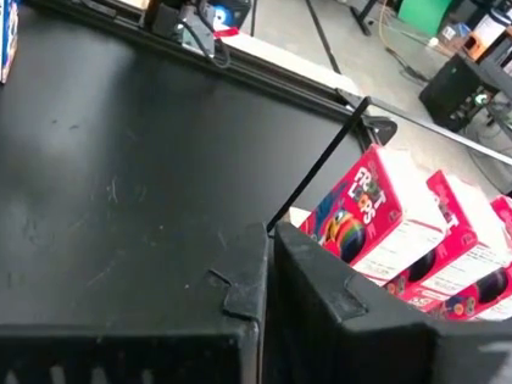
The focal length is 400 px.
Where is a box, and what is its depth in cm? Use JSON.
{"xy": [377, 221], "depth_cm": 27.0}
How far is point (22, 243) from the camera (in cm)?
30.2
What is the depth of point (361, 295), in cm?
6.7
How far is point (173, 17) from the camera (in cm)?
55.6
